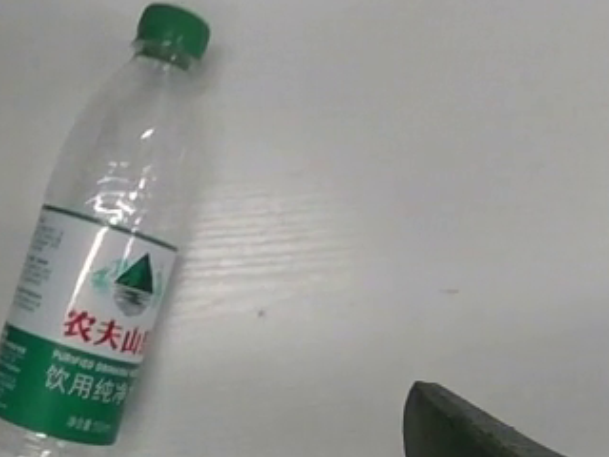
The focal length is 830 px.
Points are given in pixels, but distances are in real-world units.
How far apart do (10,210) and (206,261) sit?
9.9 cm

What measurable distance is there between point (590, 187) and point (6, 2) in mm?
297

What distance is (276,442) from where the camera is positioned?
39.0 centimetres

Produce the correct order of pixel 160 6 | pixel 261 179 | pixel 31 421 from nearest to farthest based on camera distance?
1. pixel 31 421
2. pixel 160 6
3. pixel 261 179

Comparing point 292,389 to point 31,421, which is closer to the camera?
point 31,421

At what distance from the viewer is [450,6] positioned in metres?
0.419

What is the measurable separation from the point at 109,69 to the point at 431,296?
190 millimetres

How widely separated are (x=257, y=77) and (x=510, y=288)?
0.519 ft

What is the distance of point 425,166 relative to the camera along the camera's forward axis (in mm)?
410

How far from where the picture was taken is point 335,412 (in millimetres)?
394

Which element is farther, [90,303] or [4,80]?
[4,80]

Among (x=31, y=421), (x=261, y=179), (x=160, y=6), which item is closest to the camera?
(x=31, y=421)

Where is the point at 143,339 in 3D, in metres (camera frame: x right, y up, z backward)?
(-0.070, -0.048, -0.350)

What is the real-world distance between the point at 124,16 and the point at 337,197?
0.136m

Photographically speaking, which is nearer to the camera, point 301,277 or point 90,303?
point 90,303

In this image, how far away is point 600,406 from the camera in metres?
0.405

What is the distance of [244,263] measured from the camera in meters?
0.398

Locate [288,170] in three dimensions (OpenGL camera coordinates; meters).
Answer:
(-0.009, 0.027, -0.404)

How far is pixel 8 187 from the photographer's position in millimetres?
392

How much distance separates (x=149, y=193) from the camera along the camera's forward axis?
35.3cm

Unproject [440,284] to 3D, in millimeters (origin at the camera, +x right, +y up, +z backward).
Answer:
(63, -28, -404)

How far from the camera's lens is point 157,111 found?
14.34 inches
